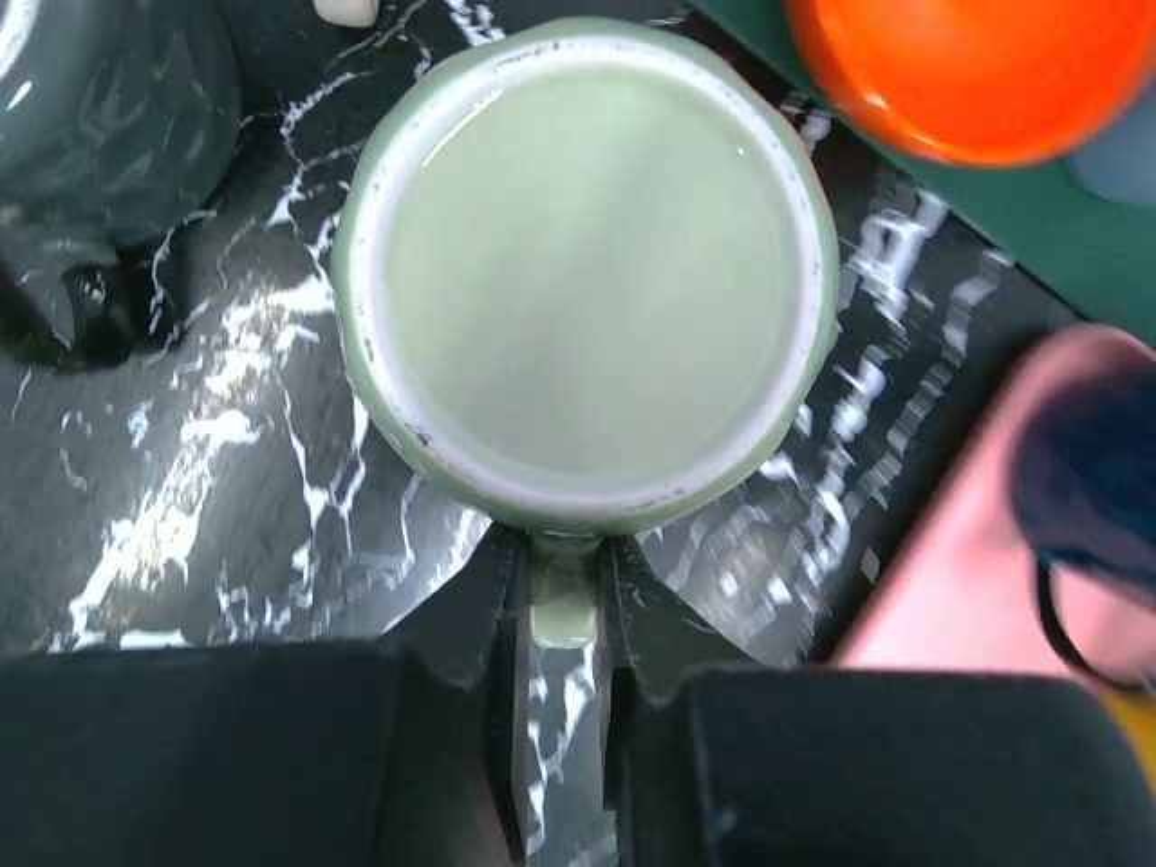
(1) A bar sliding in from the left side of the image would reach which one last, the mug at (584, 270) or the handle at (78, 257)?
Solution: The mug.
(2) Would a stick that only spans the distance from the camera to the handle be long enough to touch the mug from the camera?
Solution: Yes.
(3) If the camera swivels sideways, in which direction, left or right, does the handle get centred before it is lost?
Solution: Left.
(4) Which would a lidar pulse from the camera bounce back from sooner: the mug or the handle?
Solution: The mug.
